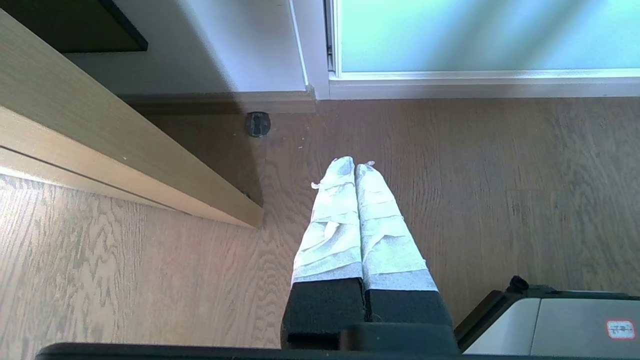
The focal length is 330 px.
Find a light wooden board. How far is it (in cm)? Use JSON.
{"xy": [100, 145], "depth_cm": 23.2}
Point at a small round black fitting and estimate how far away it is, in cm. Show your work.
Position in the image: (257, 123)
Edge pixels: (258, 111), (258, 137)
Apparent size = 137 - 111 = 26 px
Physical size ≈ 6.1 cm
Distance = focal length · physical size / apparent size = 330 · 6.1 / 26 = 77.4 cm
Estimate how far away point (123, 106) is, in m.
0.246
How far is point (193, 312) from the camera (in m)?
0.667
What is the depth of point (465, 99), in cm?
76.1
